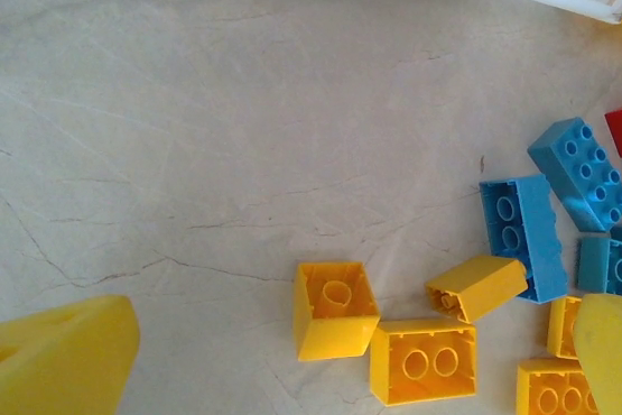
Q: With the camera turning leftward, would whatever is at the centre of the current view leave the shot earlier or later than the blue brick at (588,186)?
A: Later.
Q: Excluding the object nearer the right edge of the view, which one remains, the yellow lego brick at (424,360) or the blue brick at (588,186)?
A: The yellow lego brick.
